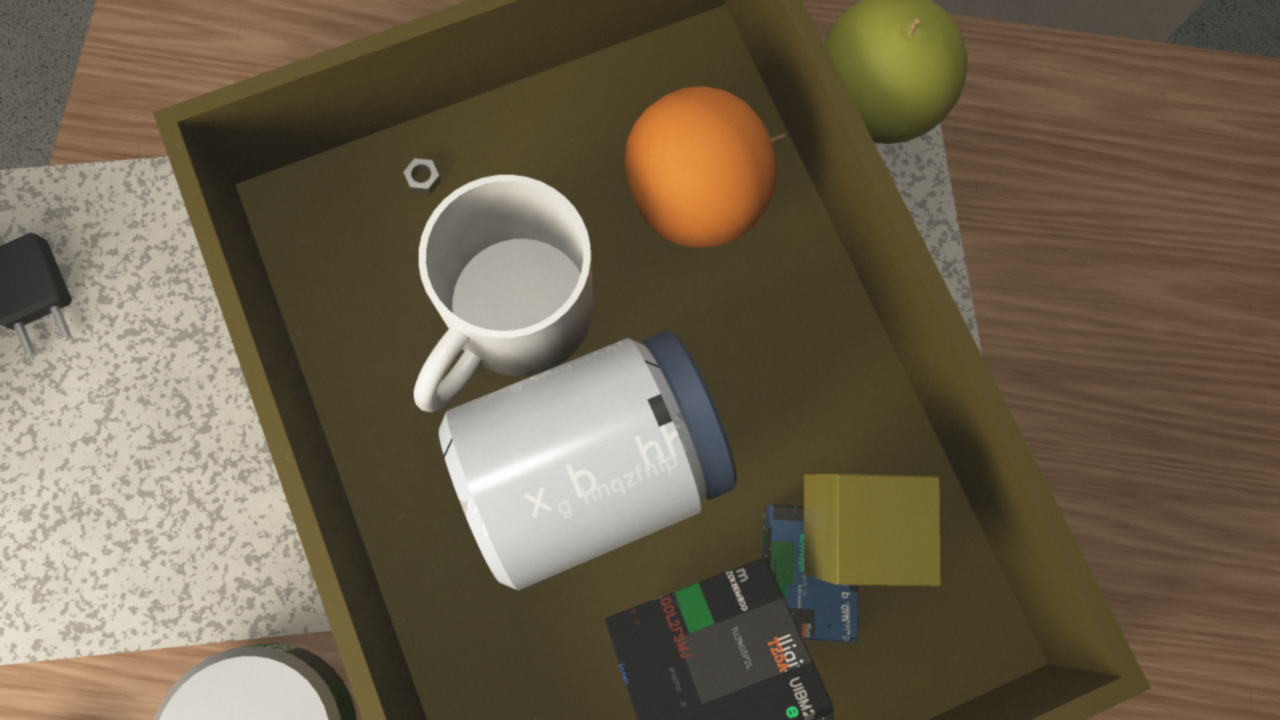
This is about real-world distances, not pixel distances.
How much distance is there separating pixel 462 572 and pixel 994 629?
259mm

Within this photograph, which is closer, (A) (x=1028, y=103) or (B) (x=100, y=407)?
(B) (x=100, y=407)

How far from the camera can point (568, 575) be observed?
48.3cm

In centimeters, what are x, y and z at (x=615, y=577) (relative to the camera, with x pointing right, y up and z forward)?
(-1.2, -10.6, 48.4)

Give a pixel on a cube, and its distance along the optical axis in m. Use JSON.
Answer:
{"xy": [872, 529], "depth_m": 0.424}

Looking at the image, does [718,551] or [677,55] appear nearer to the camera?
[718,551]

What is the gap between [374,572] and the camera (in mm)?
481

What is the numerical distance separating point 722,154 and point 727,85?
0.353 ft

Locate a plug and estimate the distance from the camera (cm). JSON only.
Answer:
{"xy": [31, 287], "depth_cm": 49.7}

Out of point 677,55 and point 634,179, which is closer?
point 634,179

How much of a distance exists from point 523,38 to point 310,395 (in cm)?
20.9

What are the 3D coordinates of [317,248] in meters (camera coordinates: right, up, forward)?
(-0.167, 0.058, 0.517)

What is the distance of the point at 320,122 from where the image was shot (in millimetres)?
501

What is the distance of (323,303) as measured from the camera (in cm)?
51.0

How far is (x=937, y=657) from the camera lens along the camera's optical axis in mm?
479

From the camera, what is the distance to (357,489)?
19.28 inches

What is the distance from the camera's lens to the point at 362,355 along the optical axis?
0.505 meters

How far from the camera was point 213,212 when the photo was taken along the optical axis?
452 mm

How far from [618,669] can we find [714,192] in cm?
22.9
